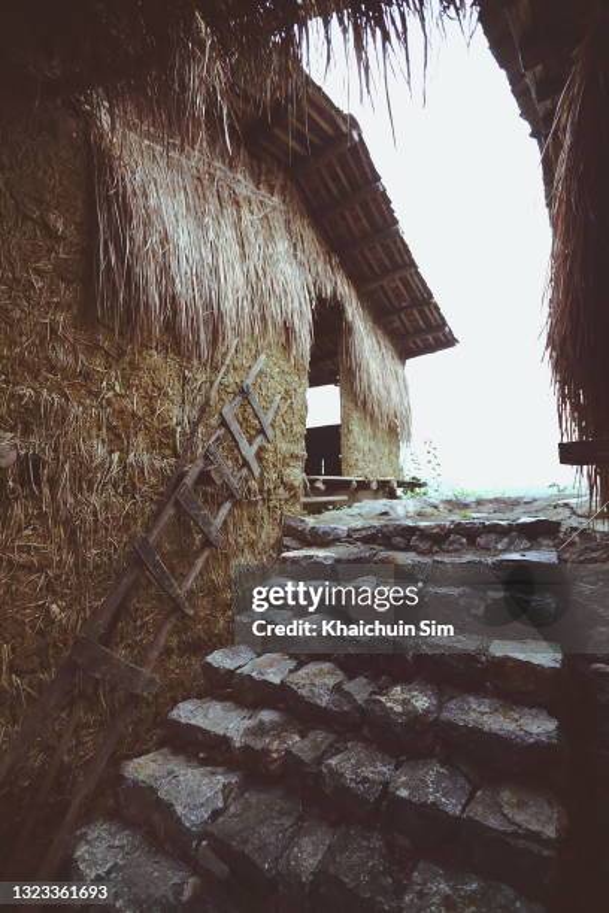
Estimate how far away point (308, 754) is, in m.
1.782
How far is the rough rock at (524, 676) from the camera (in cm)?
170.3
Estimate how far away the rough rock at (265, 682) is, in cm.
223.0
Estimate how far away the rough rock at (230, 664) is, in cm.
244.5
